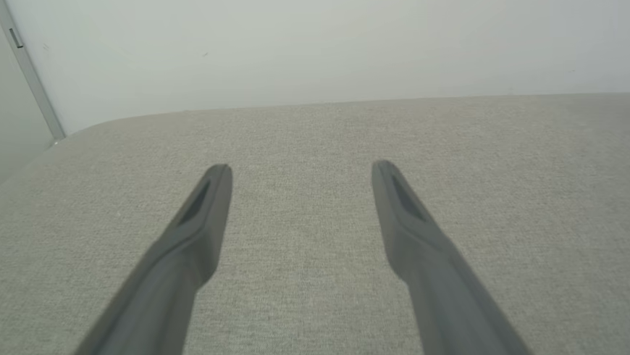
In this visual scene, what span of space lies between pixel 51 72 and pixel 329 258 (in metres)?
0.742

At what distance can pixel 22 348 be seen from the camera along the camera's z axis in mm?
223

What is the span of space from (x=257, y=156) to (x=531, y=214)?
10.21 inches

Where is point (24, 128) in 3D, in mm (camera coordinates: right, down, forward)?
(-561, -94, 670)

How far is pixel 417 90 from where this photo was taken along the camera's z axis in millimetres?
679

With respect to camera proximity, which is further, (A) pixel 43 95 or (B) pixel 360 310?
(A) pixel 43 95

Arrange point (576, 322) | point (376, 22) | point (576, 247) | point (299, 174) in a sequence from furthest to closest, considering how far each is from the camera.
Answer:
1. point (376, 22)
2. point (299, 174)
3. point (576, 247)
4. point (576, 322)

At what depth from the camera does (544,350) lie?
0.658 feet

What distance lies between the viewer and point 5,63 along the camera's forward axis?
619 mm

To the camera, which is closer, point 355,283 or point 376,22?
point 355,283

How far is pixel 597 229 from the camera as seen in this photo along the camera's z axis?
26.1 centimetres

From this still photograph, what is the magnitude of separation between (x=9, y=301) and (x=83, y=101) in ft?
1.948

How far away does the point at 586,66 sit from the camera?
2.096ft

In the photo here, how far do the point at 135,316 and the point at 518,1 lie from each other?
0.725 metres

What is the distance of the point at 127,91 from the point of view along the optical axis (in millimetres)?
708

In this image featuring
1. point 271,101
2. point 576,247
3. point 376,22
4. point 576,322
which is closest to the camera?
point 576,322

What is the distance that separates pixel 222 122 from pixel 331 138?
0.524 ft

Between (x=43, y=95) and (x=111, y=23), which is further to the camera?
(x=43, y=95)

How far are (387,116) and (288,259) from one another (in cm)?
25.4

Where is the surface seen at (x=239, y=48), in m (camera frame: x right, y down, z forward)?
(-0.141, -0.242, 0.649)

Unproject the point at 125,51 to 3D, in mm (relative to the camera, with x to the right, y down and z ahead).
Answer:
(-363, -241, 661)

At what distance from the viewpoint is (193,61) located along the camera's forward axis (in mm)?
666

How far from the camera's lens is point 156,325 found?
67mm
